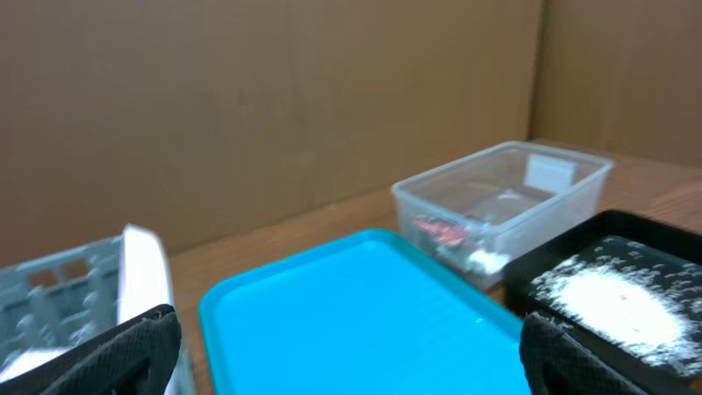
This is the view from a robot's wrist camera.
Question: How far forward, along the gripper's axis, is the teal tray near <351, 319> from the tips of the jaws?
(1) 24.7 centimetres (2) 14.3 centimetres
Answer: 1

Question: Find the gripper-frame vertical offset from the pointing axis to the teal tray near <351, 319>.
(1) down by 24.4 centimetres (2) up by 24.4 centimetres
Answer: 1

